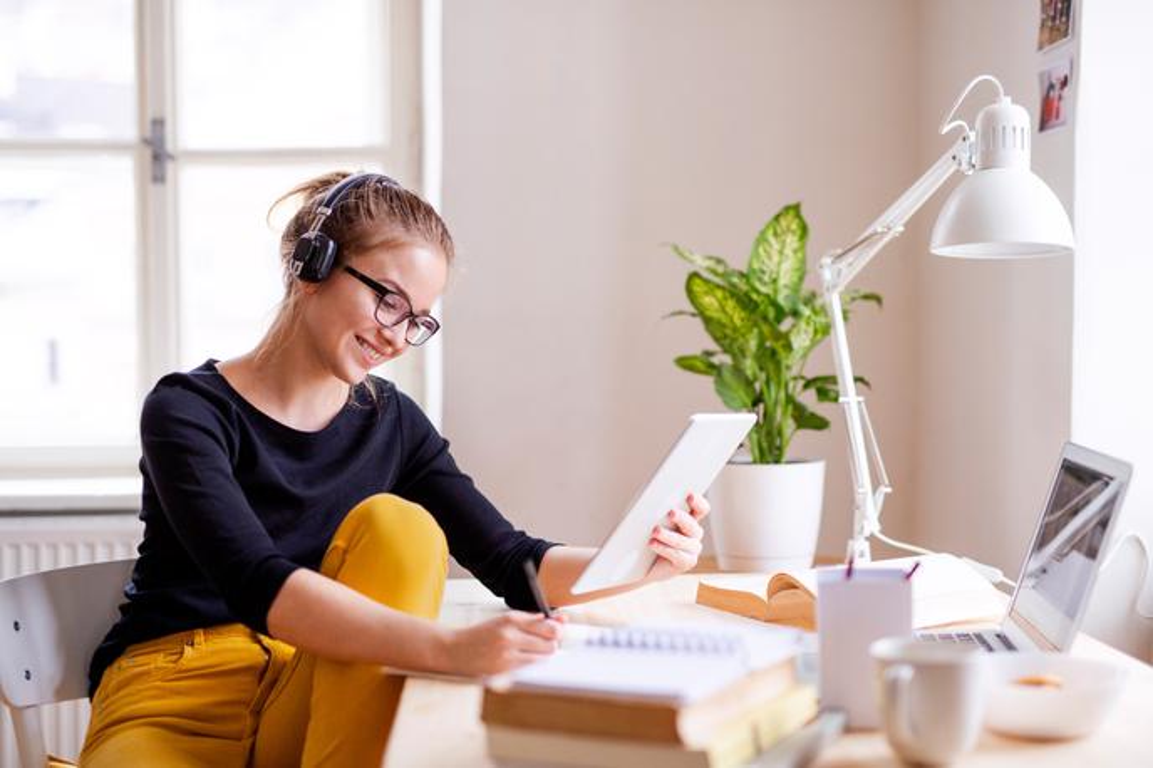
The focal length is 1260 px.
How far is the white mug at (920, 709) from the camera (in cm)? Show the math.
Opposite edges: (928, 639), (928, 767)
True span ≈ 8.3 cm
Span in the image = 767 - 639 = 128 px
Depth = focal length * true span / span in the image = 1260 * 8.3 / 128 = 81.7 cm
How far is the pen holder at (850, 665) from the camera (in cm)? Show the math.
Opposite edges: (867, 565), (867, 729)
True span ≈ 12.1 cm
Span in the image = 729 - 565 = 164 px
Depth = focal length * true span / span in the image = 1260 * 12.1 / 164 = 93.0 cm
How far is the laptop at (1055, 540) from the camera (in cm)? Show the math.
Opposite edges: (1127, 462), (984, 651)
True span ≈ 21.4 cm
Span in the image = sqrt((1127 - 984)^2 + (651 - 462)^2) = 237 px
Depth = focal length * true span / span in the image = 1260 * 21.4 / 237 = 113.8 cm
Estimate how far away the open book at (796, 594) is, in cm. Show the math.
Opposite edges: (700, 605), (1003, 580)
True span ≈ 34.1 cm
Span in the image = sqrt((1003 - 700)^2 + (605 - 580)^2) = 304 px
Depth = focal length * true span / span in the image = 1260 * 34.1 / 304 = 141.3 cm
